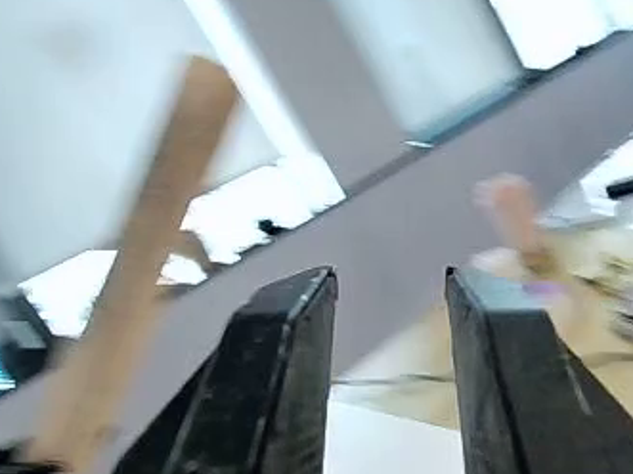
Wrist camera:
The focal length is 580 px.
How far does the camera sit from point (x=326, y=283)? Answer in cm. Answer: 9.0 cm.
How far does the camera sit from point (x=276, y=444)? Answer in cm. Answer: 6.2 cm.
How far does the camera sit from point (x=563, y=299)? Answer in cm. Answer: 80.2 cm.
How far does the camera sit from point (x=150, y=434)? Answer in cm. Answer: 6.3 cm.
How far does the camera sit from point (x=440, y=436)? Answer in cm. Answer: 64.1 cm.
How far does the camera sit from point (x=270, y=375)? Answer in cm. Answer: 6.7 cm.
